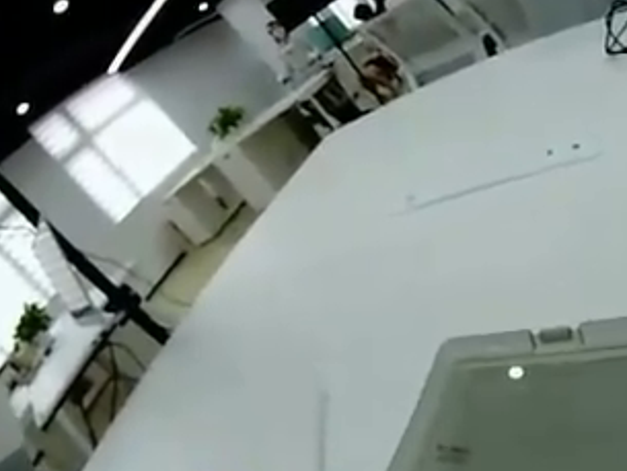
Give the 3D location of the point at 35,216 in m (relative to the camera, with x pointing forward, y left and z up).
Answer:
(0.838, 0.618, 0.072)

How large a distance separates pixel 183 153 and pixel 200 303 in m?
4.912

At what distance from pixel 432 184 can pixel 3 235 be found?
4.790 metres

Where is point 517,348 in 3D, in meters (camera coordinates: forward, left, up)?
(0.242, -0.127, -0.066)

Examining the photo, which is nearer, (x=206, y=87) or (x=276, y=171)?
(x=276, y=171)

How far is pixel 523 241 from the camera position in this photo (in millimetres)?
361

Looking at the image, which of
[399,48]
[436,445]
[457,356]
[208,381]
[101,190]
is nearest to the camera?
[436,445]

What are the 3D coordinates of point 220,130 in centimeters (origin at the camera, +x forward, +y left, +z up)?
(437.9, 94.5, 111.4)

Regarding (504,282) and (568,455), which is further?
(504,282)

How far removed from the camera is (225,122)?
4359 mm

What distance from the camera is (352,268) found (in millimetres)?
530

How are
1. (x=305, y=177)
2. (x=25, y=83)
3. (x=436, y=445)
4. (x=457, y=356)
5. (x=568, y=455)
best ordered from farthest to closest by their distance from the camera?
(x=25, y=83)
(x=305, y=177)
(x=457, y=356)
(x=436, y=445)
(x=568, y=455)

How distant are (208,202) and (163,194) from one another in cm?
65.2

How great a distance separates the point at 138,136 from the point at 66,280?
15.695 feet

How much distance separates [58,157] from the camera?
14.549ft

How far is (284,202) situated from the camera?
98.7 cm

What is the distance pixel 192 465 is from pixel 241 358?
0.157 metres

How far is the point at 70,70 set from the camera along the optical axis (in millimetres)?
4364

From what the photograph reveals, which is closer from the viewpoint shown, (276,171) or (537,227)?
(537,227)

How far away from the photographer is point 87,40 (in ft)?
13.592

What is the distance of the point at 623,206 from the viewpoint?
306mm

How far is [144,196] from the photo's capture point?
495.9 centimetres

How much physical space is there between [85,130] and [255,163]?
2422 mm
